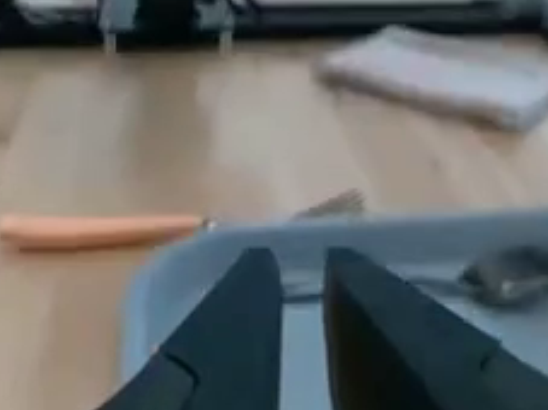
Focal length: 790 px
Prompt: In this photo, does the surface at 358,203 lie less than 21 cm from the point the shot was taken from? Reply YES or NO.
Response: NO

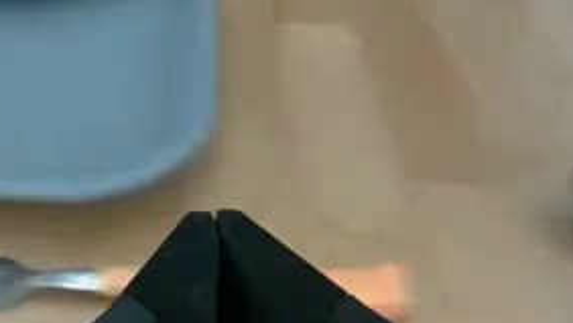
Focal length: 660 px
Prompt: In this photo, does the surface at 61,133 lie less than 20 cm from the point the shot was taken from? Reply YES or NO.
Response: NO

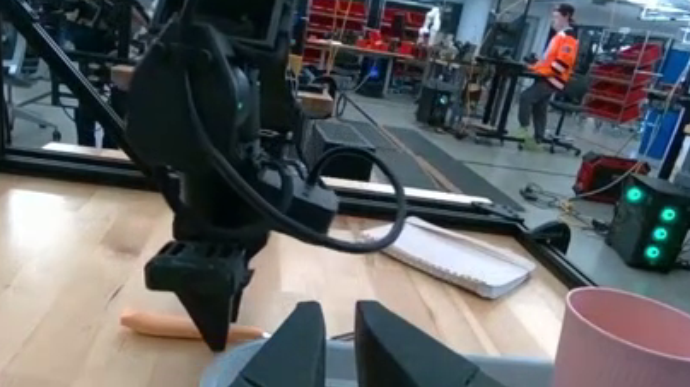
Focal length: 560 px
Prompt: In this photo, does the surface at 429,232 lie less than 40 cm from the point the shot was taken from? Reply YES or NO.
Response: NO

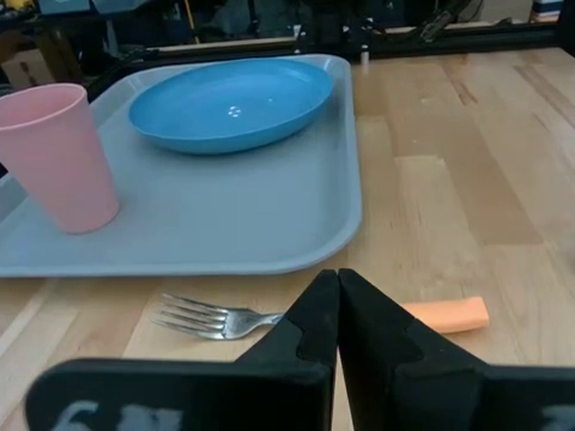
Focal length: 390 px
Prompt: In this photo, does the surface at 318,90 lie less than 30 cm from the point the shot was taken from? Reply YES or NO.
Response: NO

